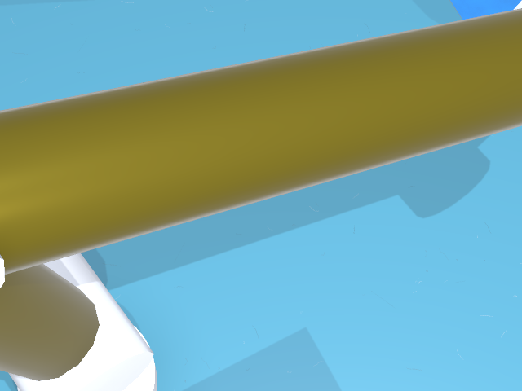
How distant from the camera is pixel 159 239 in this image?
61.4 cm

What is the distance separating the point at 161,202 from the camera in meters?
0.277

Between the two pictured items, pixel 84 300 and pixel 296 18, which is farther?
pixel 296 18

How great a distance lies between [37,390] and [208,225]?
219mm

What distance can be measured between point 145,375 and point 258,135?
0.957ft

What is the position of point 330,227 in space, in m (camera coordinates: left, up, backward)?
(-0.049, -0.023, -0.625)

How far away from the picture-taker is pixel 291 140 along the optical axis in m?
0.297

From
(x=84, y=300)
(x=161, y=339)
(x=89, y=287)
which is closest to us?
(x=84, y=300)

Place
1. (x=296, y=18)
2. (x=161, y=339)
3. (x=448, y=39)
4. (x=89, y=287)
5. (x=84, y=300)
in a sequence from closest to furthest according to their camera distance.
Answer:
1. (x=448, y=39)
2. (x=84, y=300)
3. (x=89, y=287)
4. (x=161, y=339)
5. (x=296, y=18)

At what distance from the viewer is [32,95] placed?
0.651 metres

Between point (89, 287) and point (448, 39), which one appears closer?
point (448, 39)

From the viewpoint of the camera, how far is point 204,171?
282mm

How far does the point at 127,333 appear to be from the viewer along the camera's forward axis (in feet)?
1.447

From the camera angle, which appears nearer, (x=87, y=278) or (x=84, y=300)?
(x=84, y=300)

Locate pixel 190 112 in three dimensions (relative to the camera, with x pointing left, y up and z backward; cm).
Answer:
(2.2, 2.6, -28.1)

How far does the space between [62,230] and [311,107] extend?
93 mm

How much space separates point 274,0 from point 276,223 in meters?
0.187

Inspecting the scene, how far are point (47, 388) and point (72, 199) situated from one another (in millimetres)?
191

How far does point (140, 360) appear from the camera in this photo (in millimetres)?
448

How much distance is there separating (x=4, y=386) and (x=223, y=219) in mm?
181

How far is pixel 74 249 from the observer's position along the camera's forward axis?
10.75 inches

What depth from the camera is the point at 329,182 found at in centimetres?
63.8

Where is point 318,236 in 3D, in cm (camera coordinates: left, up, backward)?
(-4.0, -2.9, -62.2)
